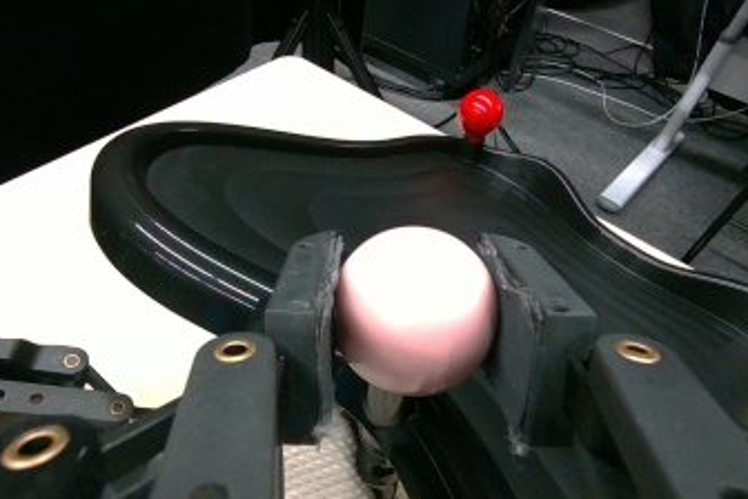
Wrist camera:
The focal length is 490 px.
[request] From this photo, how wide is the red ball?
[reply] 0.032 m.
[request] Which has the lower depth value, the red ball or the pink knob?
[reply] The pink knob.
